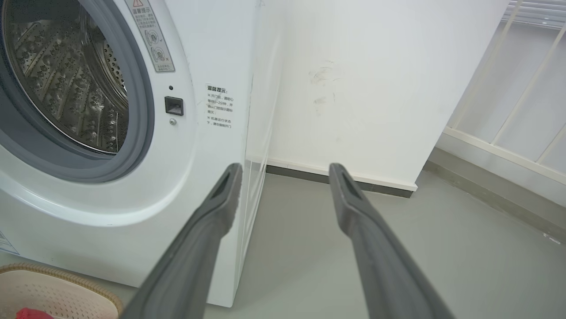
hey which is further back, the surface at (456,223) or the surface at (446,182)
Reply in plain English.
The more distant is the surface at (446,182).
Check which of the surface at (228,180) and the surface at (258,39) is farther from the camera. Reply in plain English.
It's the surface at (258,39).
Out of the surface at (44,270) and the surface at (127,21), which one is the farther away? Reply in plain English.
My answer is the surface at (44,270).
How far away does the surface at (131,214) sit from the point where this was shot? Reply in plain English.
The depth is 38.2 centimeters.
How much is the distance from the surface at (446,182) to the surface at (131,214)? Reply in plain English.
Around 143.3 centimeters, point to point.
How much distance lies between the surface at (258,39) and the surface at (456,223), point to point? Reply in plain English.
It comes to 109.6 centimeters.
